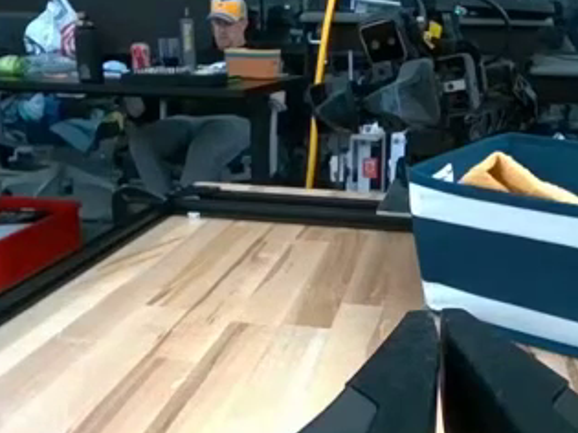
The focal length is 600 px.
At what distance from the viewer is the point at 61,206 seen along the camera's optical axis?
3104 millimetres

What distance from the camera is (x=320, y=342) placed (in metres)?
0.502

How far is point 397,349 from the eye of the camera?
8.4 centimetres

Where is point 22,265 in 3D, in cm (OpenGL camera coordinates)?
(-116.4, -21.9, -278.4)

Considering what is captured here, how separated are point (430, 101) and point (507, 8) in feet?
1.946

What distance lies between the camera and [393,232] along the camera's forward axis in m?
0.787

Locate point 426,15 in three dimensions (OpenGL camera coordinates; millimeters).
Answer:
(147, 214, -624)

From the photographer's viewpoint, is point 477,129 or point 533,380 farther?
point 477,129

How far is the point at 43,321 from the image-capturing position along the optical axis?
0.553 metres

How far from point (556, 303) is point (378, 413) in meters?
0.438

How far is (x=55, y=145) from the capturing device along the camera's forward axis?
3.880 m

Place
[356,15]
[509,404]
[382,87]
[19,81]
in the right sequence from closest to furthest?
[509,404] → [382,87] → [356,15] → [19,81]

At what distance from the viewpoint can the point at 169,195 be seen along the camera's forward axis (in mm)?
894

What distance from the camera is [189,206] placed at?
2.887 feet

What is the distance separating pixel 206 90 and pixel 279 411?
6.571 feet

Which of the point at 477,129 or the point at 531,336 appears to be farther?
the point at 477,129

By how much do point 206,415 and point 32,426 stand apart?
111mm

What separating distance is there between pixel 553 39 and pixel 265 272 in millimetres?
821

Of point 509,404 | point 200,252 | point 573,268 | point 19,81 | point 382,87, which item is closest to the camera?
point 509,404

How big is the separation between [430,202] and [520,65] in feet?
2.165

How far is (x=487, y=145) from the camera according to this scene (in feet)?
2.180

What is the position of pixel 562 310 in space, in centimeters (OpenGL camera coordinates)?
(21.9, -7.6, -45.0)

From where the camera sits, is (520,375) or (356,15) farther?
(356,15)
